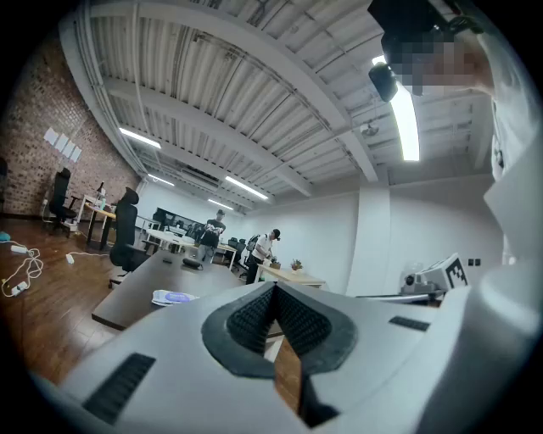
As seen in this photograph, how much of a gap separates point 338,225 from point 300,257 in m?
1.178

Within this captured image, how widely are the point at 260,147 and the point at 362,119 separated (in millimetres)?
1857

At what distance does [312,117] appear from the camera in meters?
1.570

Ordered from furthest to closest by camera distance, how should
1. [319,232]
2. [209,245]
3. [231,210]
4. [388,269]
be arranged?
[231,210]
[319,232]
[209,245]
[388,269]

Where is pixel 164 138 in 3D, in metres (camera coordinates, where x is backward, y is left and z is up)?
(-2.552, 3.001, 2.181)

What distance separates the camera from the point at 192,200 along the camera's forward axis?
519.6cm

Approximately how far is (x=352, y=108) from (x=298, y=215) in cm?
269.9

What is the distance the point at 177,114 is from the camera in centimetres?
150.9

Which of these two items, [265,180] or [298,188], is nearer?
[298,188]

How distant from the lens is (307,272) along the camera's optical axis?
272.7cm

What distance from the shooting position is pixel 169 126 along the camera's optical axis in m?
2.128

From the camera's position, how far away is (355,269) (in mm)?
1781

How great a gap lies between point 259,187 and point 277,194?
70.7 centimetres

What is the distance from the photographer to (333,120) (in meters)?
1.213

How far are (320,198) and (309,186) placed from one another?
455 millimetres

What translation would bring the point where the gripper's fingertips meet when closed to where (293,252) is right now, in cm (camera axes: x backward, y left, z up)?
(-312.4, -52.5, -84.4)

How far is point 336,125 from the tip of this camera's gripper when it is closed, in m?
1.819

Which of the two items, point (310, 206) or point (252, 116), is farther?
point (310, 206)

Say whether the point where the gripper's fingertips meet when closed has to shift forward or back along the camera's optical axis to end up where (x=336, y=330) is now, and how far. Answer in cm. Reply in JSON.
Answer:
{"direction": "back", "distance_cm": 6.2}

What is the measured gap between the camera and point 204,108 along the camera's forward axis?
5.580ft

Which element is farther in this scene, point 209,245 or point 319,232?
point 319,232

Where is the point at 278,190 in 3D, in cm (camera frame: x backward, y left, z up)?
(-414.0, -17.4, 89.9)

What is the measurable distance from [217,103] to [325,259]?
3.519 m

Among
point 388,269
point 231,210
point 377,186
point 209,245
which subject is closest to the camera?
point 388,269

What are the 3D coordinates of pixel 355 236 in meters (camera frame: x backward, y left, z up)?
(-2.168, -1.537, -0.364)

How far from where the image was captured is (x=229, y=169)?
3.572m

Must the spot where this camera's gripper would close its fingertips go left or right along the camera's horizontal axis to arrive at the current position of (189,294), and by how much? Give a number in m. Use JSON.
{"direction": "left", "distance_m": 0.467}
